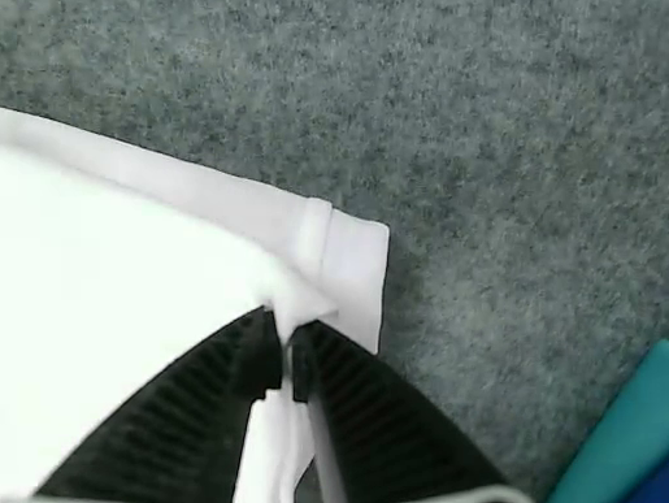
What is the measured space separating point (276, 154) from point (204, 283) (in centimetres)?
4.9

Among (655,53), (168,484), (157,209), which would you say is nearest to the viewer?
(168,484)

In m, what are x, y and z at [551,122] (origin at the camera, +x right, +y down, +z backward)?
(0.069, -0.041, -0.191)

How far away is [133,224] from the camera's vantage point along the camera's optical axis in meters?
0.17

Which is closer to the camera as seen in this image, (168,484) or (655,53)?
(168,484)

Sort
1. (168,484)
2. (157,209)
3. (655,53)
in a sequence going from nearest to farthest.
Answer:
(168,484), (157,209), (655,53)

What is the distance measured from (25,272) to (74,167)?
3.4 cm

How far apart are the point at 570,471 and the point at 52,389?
0.576ft

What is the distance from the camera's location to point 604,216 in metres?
0.20

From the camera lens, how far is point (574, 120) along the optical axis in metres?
0.19

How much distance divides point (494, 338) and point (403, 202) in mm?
57

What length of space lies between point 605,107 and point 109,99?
0.514 ft

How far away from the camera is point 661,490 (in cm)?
19.1

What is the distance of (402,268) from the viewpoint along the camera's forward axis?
0.20m

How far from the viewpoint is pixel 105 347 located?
0.573ft

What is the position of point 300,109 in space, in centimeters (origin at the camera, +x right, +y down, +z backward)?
(-1.1, -4.4, -18.5)

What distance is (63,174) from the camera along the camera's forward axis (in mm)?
164

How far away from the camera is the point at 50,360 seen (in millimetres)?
177

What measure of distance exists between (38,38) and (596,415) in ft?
0.73

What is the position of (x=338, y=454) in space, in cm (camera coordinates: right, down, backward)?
(0.1, 3.2, -9.3)

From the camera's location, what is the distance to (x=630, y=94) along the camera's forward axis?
191 mm

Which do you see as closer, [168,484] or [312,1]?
[168,484]

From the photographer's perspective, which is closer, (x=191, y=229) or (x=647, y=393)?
(x=191, y=229)
